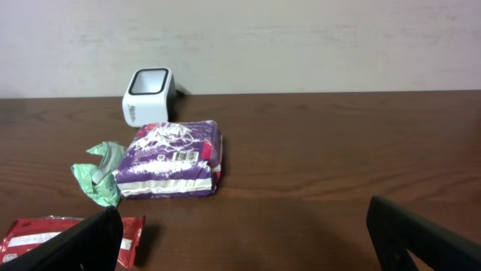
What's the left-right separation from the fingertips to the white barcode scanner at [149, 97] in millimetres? Left: 175 millimeters
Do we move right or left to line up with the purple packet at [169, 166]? Left
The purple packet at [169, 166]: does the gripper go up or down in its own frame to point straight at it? Down
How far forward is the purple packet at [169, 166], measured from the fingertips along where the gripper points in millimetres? 185 millimeters
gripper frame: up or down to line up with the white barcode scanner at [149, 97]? Down
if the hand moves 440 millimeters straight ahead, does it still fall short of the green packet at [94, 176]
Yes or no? No
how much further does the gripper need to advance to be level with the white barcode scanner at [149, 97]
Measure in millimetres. 384 millimeters
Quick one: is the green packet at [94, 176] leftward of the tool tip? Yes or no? Yes
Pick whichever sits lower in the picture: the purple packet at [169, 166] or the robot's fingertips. The robot's fingertips
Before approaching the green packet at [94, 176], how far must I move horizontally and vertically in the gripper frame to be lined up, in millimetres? Left: 183 millimeters, then down: 104 millimeters
